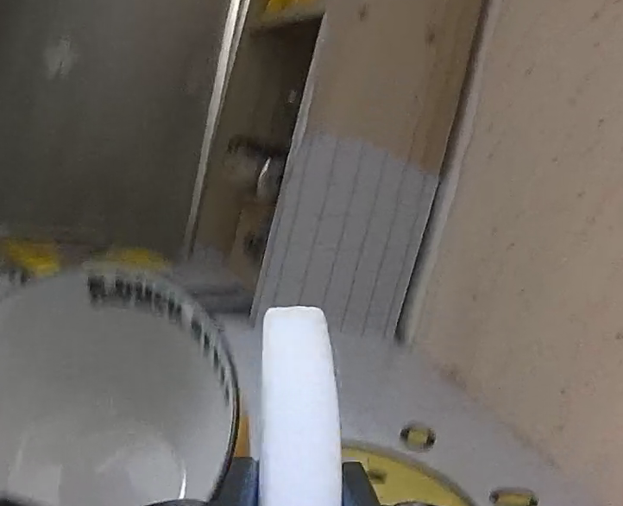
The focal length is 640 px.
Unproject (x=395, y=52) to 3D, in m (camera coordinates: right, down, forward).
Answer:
(0.067, -0.161, 0.491)

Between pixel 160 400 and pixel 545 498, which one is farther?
pixel 545 498

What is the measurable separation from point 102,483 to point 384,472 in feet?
0.569

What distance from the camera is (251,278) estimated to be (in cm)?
60.2

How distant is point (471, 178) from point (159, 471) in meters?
0.377

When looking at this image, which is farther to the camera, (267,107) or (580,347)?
(267,107)

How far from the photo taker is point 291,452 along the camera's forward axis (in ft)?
0.384

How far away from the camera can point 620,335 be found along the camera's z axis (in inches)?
14.02

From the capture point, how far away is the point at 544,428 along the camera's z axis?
0.401m

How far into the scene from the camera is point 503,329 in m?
0.451

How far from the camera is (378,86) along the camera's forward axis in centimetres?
49.4

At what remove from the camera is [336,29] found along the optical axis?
469 millimetres

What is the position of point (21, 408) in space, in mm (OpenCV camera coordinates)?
(-104, 54, 208)

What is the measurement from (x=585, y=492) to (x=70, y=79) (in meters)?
0.562

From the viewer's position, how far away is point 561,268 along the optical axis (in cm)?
40.6

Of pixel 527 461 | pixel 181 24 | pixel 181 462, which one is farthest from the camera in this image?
pixel 181 24

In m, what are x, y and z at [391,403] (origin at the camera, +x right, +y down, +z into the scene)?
(0.054, 0.101, 0.421)

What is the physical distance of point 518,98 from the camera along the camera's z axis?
1.504 ft

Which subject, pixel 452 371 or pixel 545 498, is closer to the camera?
pixel 545 498

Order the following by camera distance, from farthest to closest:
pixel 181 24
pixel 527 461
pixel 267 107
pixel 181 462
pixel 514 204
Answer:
pixel 267 107 → pixel 181 24 → pixel 514 204 → pixel 527 461 → pixel 181 462

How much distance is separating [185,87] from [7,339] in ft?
1.595

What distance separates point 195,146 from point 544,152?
1.284ft

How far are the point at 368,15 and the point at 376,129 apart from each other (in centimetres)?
9.3
